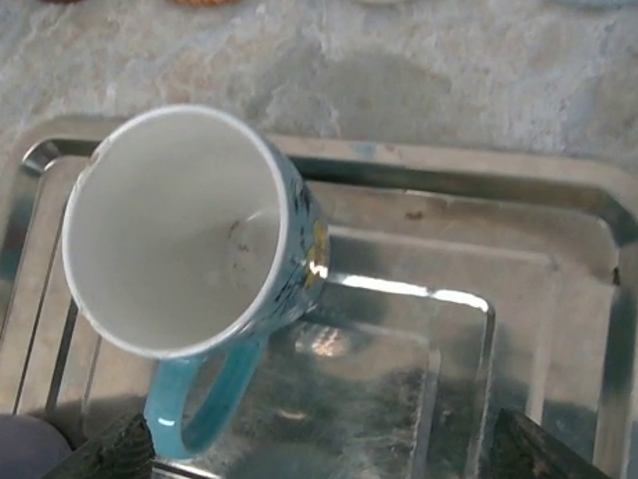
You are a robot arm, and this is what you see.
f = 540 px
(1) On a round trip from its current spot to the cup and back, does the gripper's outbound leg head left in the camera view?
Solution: yes
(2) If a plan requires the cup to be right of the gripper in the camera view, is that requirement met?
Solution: no
